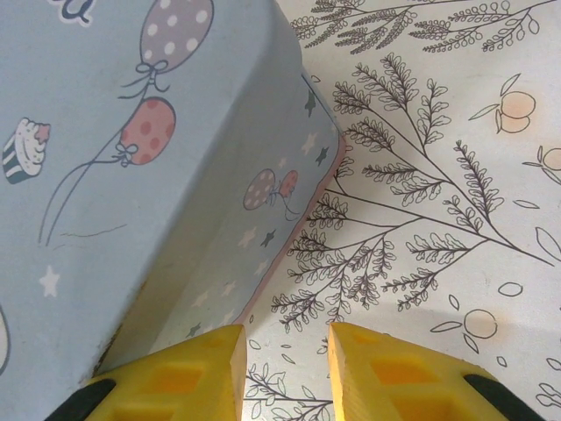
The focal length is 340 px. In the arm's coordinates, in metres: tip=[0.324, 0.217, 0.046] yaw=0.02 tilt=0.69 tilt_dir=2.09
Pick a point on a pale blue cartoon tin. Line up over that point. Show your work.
Pale blue cartoon tin: at (132, 158)
Spot straight below the gripper: (319, 322)
Error right in the picture ~ -0.013 m
Error up in the picture ~ 0.041 m
Picture right, in the arm's axes = (cos(yaw), sin(yaw)) = (cos(0.02), sin(0.02)) = (1.000, 0.020)
Picture up, in the arm's axes = (-sin(yaw), cos(yaw)) = (-0.020, 1.000)
Move = error right * picture right + error up * picture up = -0.013 * (1.000, 0.020) + 0.041 * (-0.020, 1.000) = (-0.014, 0.041) m
Goal = tip + move = (0.324, 0.217) + (-0.014, 0.041) = (0.310, 0.258) m
Length of the move = sqrt((-0.014)**2 + 0.041**2) = 0.043 m
Lined up before moving (within 0.02 m)? 0.043 >= 0.02, so no
